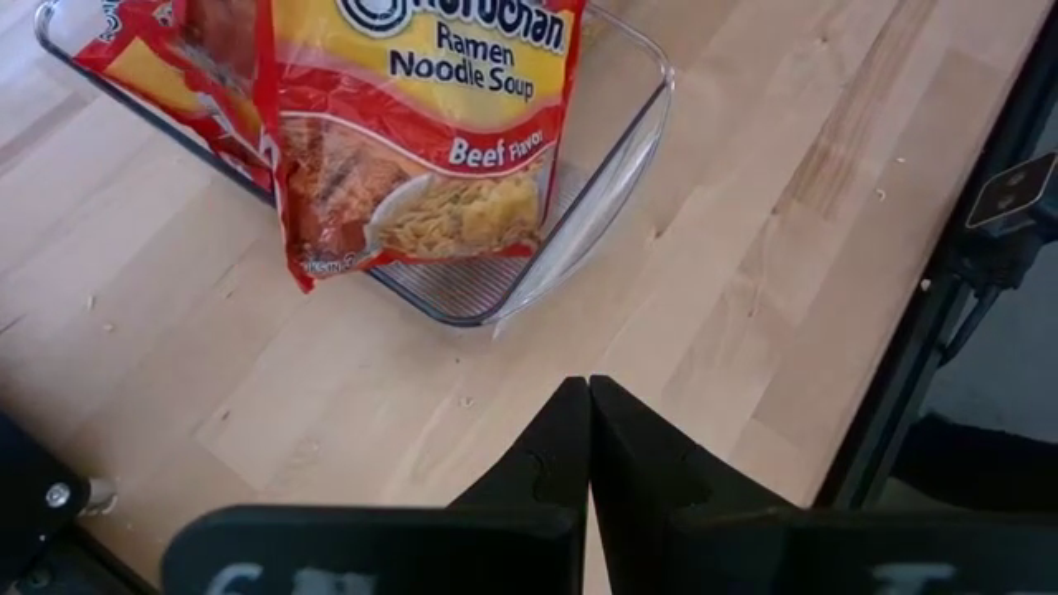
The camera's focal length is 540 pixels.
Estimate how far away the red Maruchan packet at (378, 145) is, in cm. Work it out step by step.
Actual span ≈ 10.4 cm
Opposite edges: (278, 145), (557, 145)
Span in pixels = 557 - 278 = 279 px
Depth = focal length · actual span / span in pixels = 540 · 10.4 / 279 = 20.1 cm
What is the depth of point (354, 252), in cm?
20.3
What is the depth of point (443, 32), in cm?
17.9
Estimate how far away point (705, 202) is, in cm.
32.8
